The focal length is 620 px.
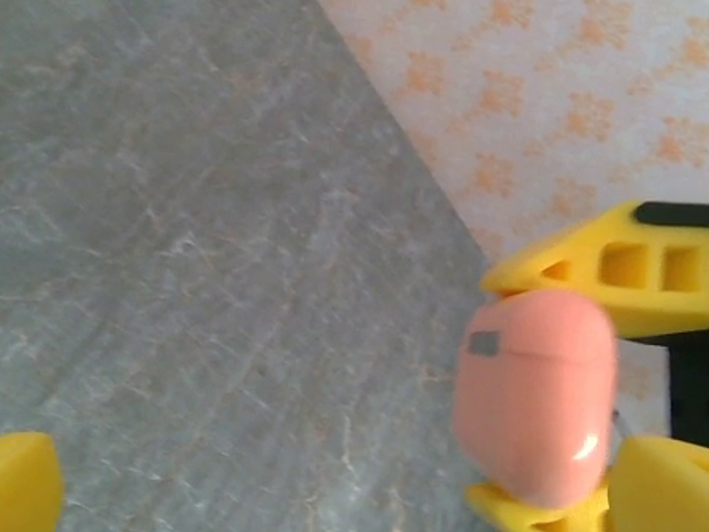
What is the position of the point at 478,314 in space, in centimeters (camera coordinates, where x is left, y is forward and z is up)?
(-3.1, 15.8, -1.2)

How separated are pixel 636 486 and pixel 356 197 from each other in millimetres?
508

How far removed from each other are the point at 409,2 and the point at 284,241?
363mm

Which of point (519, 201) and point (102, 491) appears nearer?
point (102, 491)

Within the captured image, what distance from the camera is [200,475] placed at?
36.7cm

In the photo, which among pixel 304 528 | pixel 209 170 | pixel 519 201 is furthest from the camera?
pixel 519 201

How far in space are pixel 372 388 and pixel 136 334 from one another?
0.650 feet

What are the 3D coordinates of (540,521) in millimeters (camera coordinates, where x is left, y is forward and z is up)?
(-39, 136, -54)

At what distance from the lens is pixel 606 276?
15.3 centimetres

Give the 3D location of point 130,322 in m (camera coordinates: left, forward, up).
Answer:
(0.136, 0.375, -0.034)

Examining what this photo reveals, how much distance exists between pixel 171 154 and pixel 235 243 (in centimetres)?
8.0

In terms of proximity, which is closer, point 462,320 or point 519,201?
point 462,320

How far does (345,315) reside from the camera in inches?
20.05

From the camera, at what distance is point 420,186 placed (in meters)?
0.673

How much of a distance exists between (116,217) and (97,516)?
179 mm

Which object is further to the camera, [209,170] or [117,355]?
[209,170]

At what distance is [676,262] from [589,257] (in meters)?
0.021

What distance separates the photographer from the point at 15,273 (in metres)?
0.338

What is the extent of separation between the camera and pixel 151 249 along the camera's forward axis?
1.328 feet

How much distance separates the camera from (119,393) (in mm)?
353

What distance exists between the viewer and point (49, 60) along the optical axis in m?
0.407

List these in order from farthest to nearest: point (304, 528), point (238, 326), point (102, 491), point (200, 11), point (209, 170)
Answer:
1. point (200, 11)
2. point (209, 170)
3. point (238, 326)
4. point (304, 528)
5. point (102, 491)

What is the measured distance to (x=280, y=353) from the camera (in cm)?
44.6
